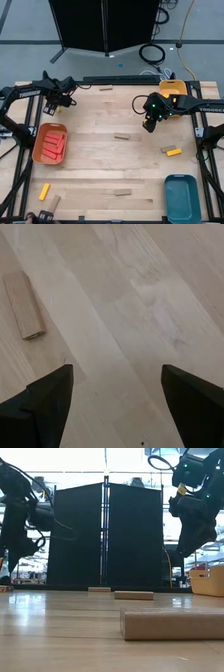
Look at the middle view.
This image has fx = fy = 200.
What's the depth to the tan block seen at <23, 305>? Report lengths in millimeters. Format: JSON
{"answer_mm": 215}
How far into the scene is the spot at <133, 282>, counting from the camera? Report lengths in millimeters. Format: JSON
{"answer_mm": 217}
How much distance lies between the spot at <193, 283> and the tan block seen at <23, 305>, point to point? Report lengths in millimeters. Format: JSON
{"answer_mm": 181}
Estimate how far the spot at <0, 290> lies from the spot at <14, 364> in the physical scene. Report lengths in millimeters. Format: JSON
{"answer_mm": 90}
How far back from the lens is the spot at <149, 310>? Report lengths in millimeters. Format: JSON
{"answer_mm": 212}
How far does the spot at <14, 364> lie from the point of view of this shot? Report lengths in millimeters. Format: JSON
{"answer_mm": 217}
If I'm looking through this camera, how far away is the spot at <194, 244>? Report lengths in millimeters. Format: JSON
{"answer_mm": 217}
